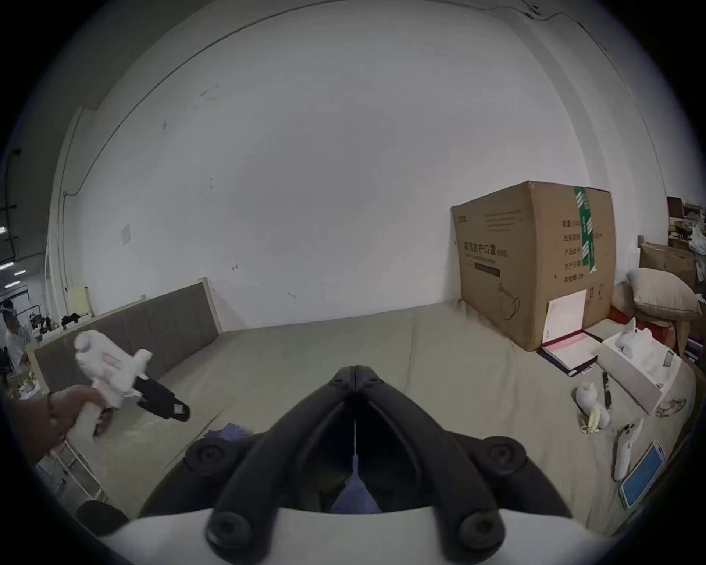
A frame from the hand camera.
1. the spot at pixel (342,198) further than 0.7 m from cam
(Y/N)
Y.
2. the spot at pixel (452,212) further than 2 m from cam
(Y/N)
N.
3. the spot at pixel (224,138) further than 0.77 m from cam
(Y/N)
Y.
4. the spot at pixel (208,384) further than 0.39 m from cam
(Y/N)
Y.
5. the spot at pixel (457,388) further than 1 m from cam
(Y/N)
N.
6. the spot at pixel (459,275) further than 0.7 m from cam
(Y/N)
Y.
